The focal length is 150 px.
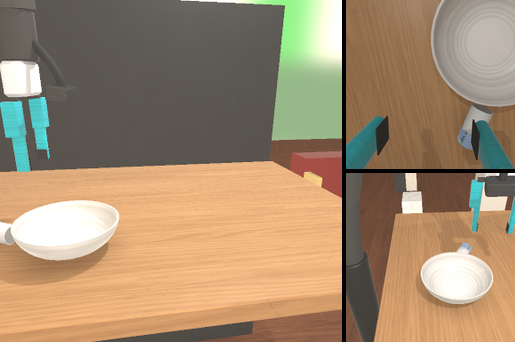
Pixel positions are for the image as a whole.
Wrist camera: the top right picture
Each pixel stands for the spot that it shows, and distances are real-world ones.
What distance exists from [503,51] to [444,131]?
0.16m

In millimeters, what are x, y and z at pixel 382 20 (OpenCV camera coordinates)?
(-72, -97, 222)

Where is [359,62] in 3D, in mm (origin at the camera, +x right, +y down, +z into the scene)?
(-113, -35, 240)

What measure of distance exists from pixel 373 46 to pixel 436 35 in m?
0.11

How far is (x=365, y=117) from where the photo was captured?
25.9 cm

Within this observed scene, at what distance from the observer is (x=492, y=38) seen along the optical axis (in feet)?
0.68

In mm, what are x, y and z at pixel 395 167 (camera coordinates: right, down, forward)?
(-63, 150, 275)

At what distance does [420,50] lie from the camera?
22.6cm

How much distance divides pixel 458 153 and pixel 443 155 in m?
0.03

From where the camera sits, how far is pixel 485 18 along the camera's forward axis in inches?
8.01

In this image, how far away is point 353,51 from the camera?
0.776 ft

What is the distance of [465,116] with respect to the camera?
24.2 centimetres

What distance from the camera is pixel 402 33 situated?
0.733 feet

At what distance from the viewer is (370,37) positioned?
0.752ft

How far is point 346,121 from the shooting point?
0.27m

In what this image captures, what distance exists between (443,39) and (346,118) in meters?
0.21
